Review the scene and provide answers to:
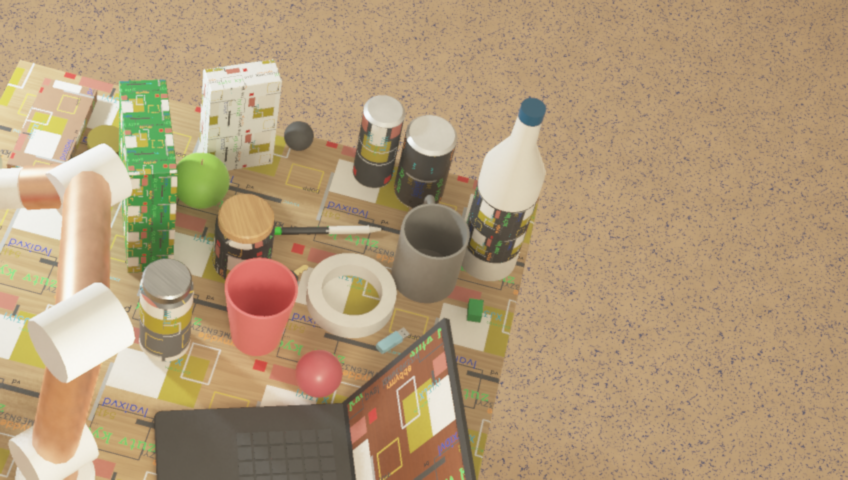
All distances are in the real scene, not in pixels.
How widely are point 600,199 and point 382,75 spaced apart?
1.761ft

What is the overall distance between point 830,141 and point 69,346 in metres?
2.462

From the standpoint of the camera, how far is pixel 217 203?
209.1 centimetres

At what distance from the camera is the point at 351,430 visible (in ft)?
6.323

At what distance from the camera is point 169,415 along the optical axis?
75.39 inches

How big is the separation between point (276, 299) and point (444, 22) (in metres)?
1.738

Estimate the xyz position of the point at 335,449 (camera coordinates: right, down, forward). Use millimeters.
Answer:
(-103, 244, 1921)

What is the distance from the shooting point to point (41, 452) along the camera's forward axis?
1.729 metres

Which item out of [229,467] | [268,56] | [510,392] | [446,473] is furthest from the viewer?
[268,56]

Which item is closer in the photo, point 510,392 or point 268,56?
point 510,392

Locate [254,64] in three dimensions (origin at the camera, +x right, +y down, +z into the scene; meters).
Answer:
(-0.210, -0.218, 2.041)

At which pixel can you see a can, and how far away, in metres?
(425, 160), 2.071 metres

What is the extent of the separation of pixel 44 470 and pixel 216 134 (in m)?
0.525

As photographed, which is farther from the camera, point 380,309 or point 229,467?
point 380,309

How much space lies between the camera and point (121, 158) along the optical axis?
6.580 feet

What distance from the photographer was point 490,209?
199.5cm

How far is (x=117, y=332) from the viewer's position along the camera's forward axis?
4.875 feet

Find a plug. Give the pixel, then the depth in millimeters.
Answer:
[392, 340], 2022 millimeters

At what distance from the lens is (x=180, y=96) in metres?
3.391
